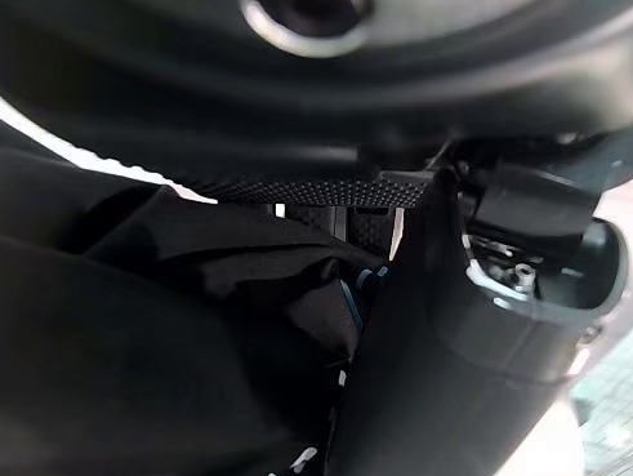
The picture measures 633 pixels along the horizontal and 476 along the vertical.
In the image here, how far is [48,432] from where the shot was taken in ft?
0.304

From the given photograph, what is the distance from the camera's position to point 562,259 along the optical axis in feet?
0.208

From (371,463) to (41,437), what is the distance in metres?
0.076

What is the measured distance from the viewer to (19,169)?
4.61 inches

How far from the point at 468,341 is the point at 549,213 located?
0.077 ft

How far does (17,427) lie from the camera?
9.2 cm

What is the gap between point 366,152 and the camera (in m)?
0.063

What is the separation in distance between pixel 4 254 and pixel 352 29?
9.8 centimetres

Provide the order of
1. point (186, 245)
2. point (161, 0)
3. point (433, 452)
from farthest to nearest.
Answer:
point (186, 245) → point (433, 452) → point (161, 0)

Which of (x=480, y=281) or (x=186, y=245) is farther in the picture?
(x=186, y=245)

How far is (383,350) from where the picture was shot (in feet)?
0.233

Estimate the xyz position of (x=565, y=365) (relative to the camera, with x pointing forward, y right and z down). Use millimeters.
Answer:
(56, 39, 20)

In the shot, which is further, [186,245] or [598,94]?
[186,245]

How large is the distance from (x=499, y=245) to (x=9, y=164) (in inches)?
4.99

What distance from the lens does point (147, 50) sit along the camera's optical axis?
0.169 feet

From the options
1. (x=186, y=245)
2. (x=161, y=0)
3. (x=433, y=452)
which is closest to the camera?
(x=161, y=0)

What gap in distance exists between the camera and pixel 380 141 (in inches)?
2.33

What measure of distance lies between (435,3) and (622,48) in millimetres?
22

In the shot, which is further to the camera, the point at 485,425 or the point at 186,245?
the point at 186,245

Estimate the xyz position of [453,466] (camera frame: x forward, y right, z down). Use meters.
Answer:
(0.069, 0.026, 0.044)

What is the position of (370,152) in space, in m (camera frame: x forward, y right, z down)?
(0.063, 0.009, -0.013)

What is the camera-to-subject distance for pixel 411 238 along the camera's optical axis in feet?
0.223
